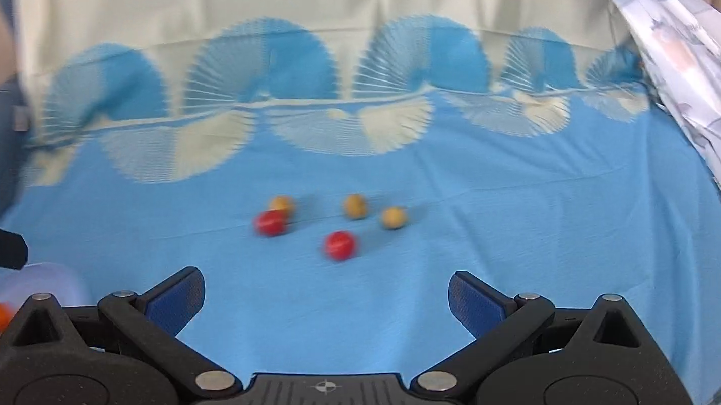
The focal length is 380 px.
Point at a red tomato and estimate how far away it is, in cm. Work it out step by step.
Pixel: (340, 244)
Endpoints: (324, 245), (355, 245)
Span in the image = 355 - 324 = 31 px
Physical span: about 3.0 cm
Distance = focal length * physical span / span in the image = 380 * 3.0 / 31 = 36.8 cm
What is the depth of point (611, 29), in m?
0.671
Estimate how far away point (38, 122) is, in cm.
53.5
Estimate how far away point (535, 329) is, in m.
0.071
